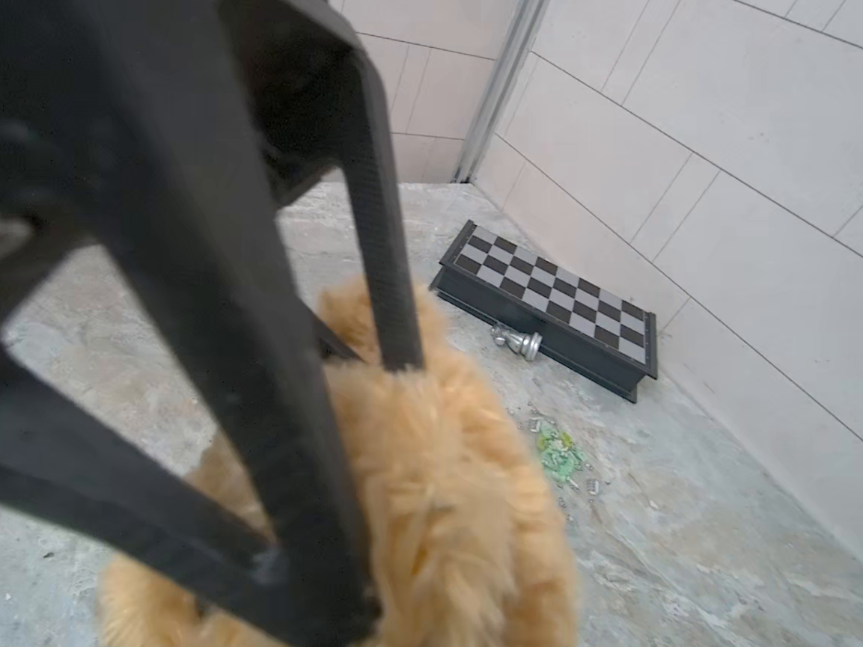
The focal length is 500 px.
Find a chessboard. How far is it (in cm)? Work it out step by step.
Location: (498, 280)
Edges: (446, 251), (656, 365)
Size in pixels = √((656 - 446)² + (365 - 251)²) = 239 px
Physical size ≈ 24.7 cm
Depth = focal length · physical size / size in pixels = 500 · 24.7 / 239 = 51.7 cm
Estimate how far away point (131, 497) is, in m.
0.07
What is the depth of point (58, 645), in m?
0.26
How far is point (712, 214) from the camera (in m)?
0.57
